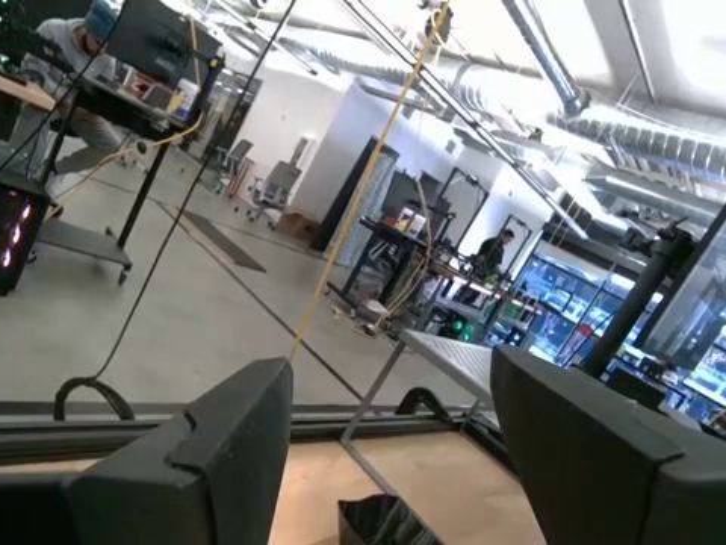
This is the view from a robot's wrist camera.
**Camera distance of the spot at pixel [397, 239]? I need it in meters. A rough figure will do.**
4.43 m.

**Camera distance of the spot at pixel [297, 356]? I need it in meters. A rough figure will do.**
3.12 m.

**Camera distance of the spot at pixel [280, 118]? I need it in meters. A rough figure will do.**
5.41 m.

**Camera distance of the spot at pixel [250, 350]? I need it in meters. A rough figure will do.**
2.81 m.

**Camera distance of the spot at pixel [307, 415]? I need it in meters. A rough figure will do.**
0.55 m.

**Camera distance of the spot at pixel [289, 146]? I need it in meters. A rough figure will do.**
5.41 m.

